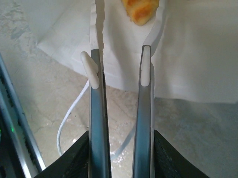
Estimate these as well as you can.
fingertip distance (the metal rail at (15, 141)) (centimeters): 18.7
